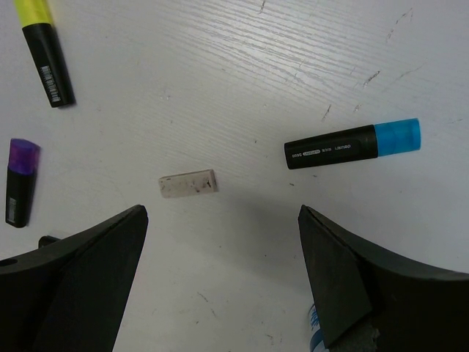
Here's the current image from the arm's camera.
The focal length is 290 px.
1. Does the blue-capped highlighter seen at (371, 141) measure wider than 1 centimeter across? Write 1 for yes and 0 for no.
1
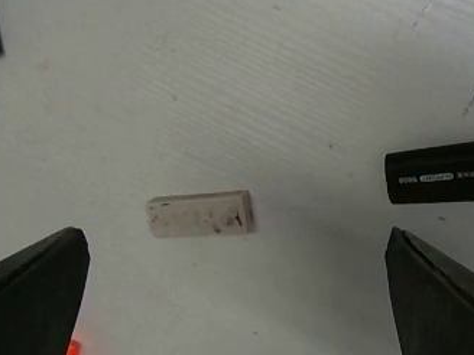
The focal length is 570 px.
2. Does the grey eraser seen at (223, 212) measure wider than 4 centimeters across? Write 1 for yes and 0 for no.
0
